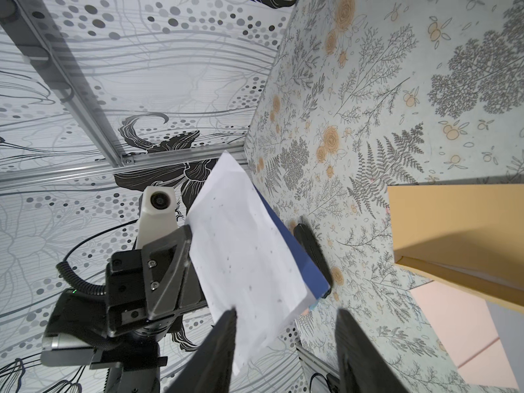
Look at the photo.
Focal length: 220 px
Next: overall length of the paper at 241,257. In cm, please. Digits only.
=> 12.1
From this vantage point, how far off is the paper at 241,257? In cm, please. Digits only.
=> 15.1
